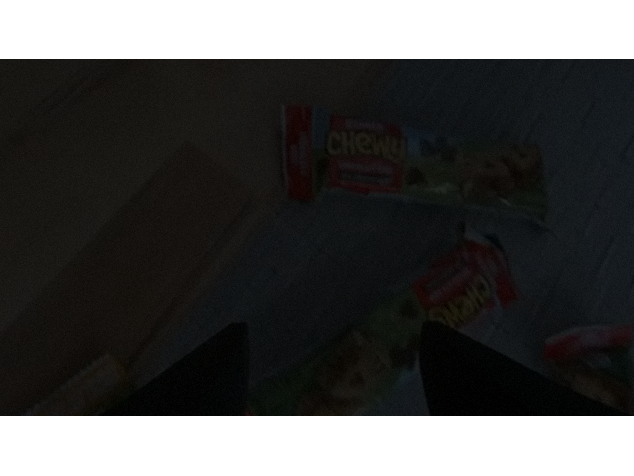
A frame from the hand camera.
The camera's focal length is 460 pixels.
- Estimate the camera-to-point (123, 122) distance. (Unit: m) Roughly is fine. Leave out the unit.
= 0.18
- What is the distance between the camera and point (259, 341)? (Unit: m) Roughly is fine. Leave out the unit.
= 0.18
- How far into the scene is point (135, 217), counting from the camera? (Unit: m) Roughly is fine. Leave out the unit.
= 0.17
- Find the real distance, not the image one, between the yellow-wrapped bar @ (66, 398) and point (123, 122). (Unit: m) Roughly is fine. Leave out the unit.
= 0.11
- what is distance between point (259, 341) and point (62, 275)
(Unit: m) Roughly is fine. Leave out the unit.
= 0.08
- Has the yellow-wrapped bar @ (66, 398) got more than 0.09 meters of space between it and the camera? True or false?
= true
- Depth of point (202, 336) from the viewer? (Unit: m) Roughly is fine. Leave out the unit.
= 0.17
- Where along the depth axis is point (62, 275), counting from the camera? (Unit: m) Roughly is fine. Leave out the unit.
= 0.16
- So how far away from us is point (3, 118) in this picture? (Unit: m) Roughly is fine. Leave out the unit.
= 0.17
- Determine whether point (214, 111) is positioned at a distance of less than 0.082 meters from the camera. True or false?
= false
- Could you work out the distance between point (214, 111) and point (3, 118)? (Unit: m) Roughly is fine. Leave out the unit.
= 0.08
